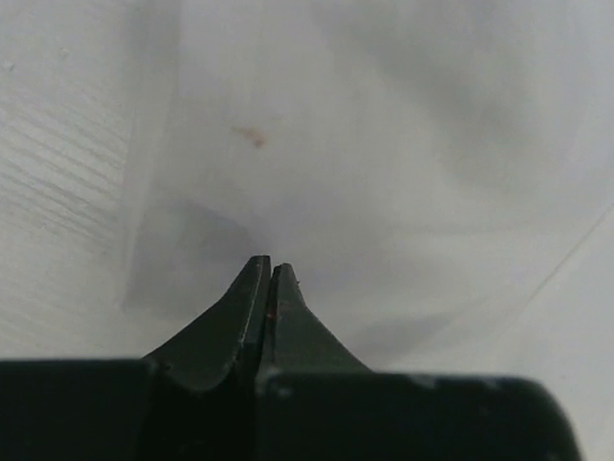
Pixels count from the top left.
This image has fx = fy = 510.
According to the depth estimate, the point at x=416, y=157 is 15.7 cm from the camera.
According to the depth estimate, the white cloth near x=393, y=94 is 14.8 cm from the camera.
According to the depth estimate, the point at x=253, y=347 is 8.4 cm from the camera.
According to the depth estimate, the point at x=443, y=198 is 16.4 cm from the camera.
